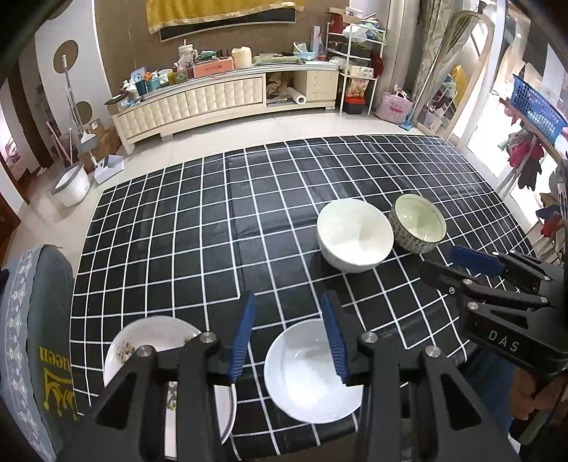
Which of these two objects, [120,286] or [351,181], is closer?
[120,286]

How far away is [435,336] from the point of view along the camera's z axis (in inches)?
9.59

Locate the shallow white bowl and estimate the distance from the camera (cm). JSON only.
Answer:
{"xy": [312, 370], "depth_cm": 22.4}

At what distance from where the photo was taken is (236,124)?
1.391m

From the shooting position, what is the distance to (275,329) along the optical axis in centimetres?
26.0

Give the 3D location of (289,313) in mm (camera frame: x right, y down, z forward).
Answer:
(3, 98, 272)

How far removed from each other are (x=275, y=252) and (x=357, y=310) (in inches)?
5.73

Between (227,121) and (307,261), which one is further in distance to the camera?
(227,121)

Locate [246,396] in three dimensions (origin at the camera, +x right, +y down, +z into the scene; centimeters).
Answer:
(-4.8, 18.9, 20.8)

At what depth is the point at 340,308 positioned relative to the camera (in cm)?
9.8

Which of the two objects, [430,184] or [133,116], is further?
[133,116]

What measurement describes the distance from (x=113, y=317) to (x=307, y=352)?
30.1cm

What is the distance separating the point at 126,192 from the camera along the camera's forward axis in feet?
1.326

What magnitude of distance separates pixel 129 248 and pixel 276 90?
1662mm

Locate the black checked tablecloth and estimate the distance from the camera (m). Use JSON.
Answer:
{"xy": [199, 227], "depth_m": 0.348}

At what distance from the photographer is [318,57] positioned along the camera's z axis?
1.318 meters

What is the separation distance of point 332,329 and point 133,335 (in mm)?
254

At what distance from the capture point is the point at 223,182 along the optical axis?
0.412 metres

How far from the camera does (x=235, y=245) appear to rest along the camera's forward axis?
32.9 cm
